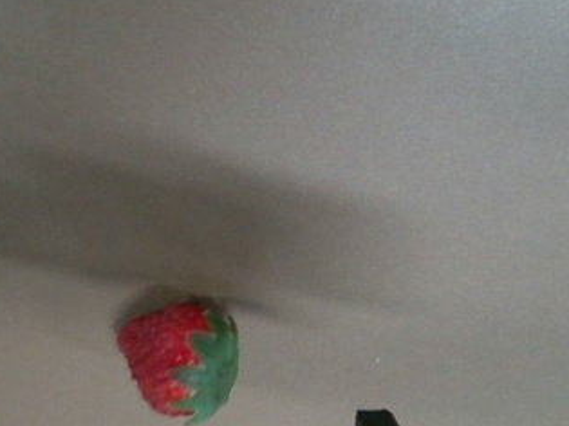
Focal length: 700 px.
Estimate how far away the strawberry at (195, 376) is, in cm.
19.1
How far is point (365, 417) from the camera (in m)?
0.143
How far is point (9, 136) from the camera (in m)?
0.187
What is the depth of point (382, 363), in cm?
21.2
